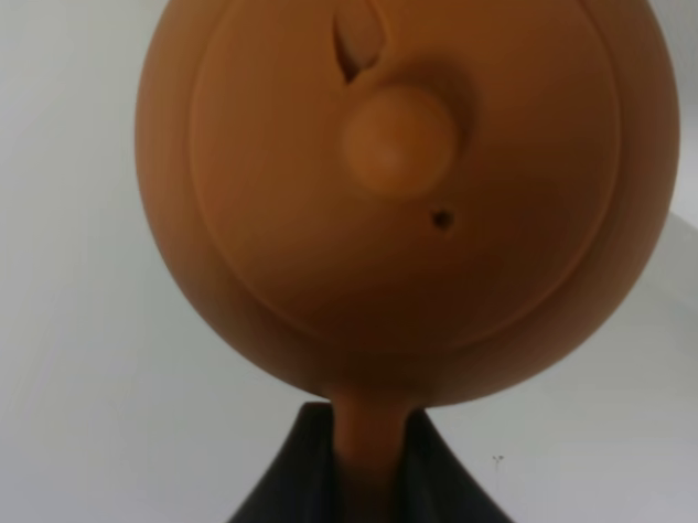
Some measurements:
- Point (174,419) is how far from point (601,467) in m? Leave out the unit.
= 0.185
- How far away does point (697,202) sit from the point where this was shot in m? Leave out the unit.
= 0.251
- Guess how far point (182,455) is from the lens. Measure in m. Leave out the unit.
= 0.300
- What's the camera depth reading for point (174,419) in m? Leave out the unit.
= 0.293
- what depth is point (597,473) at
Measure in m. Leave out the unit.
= 0.292
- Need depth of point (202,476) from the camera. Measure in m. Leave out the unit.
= 0.302
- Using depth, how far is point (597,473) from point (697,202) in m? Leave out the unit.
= 0.122
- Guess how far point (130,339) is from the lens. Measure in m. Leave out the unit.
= 0.277
